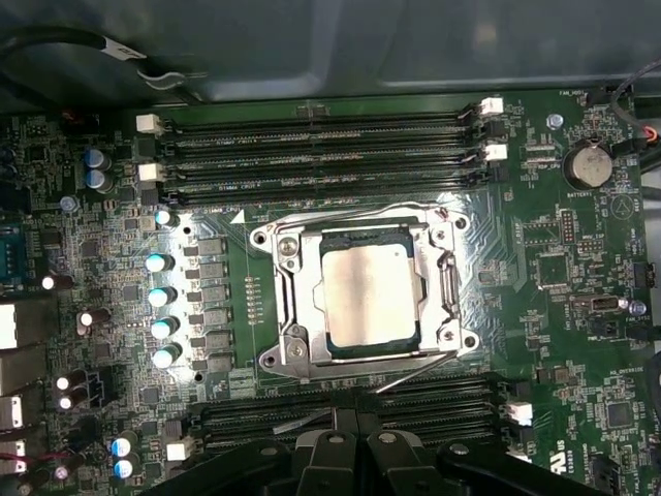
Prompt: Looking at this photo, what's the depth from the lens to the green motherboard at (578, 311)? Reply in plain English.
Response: The camera is separated from the green motherboard at (578, 311) by 0.201m.

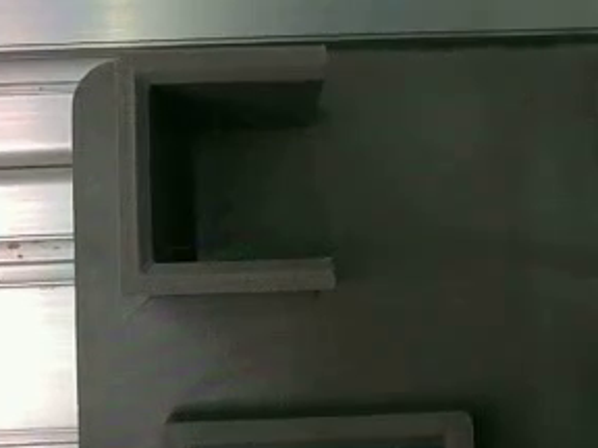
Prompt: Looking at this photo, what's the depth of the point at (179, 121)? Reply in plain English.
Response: The camera is separated from the point at (179, 121) by 0.155m.

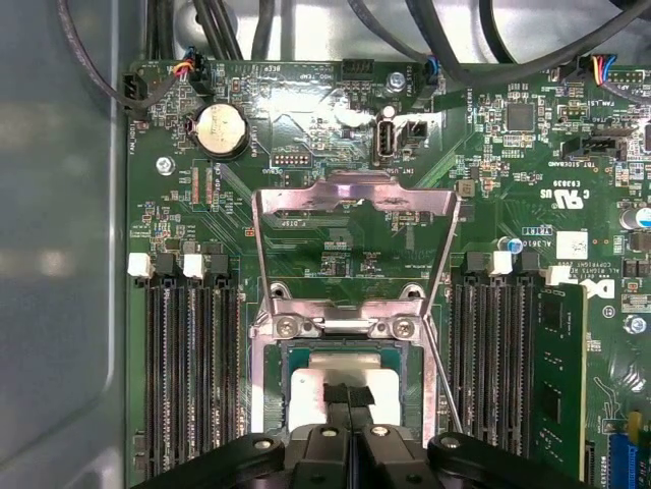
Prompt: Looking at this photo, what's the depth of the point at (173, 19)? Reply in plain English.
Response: The camera is separated from the point at (173, 19) by 0.182m.

